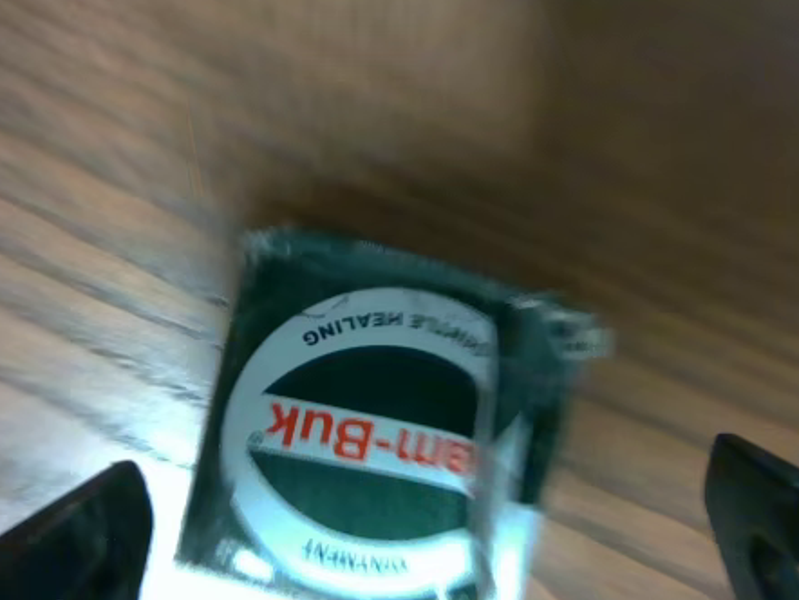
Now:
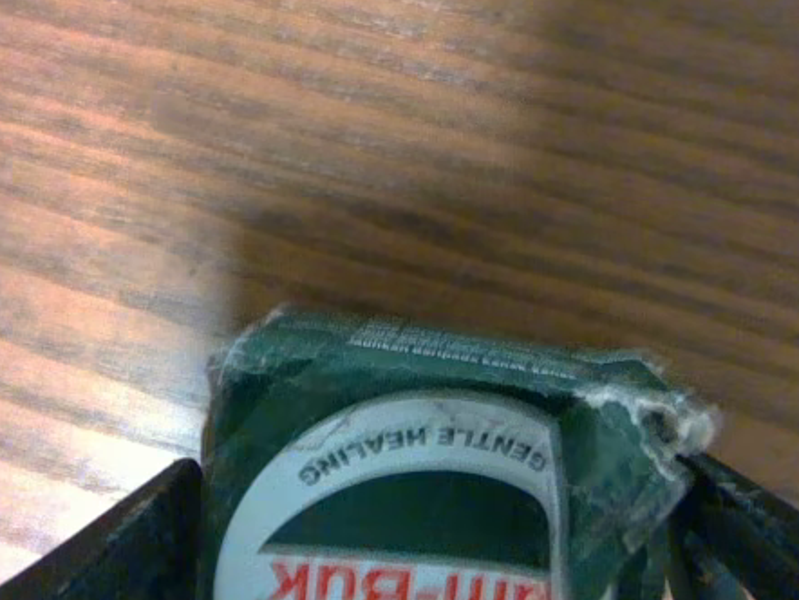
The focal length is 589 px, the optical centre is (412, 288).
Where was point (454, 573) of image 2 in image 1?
[405, 428]
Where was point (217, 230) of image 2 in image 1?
[244, 160]
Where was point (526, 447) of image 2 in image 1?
[473, 338]
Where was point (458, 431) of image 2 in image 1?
[426, 319]
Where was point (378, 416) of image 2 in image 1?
[369, 300]
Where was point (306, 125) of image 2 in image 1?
[326, 82]
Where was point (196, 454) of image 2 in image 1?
[196, 332]
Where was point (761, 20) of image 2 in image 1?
[677, 63]
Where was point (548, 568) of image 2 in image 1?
[472, 430]
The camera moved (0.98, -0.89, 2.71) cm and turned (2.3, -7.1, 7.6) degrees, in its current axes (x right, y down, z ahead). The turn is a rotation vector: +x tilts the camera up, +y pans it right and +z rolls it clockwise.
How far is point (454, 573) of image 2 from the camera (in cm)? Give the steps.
In image 1: (405, 428)
Lens distortion: small
Corrected for the turn = (405, 428) rotated by (-2.3, 7.1, -7.6) degrees = (499, 449)
Disparity in y = 449 - 573 = -124 px
Pixels from centre = 449 - 288 = 161 px
Depth = (focal length × move down - pixels from centre × move ahead) / disparity = (589 × (-0.89) - 161 × 2.71) / (-124) = (-524.21 - 436.31) / (-124) = -960.52 / (-124) = 7.7 cm
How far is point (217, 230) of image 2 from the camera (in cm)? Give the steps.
In image 1: (244, 160)
Lens distortion: small
Corrected for the turn = (244, 160) rotated by (-2.3, 7.1, -7.6) degrees = (308, 205)
Disparity in x = 308 - 217 = 91 px
Pixels from centre = 308 - 412 = -104 px
Depth = (focal length × move right - pixels from centre × move ahead) / disparity = (589 × 0.98 - (-104) × 2.71) / 91 = (577.22 - (-281.84)) / 91 = 859.06 / 91 = 9.4 cm
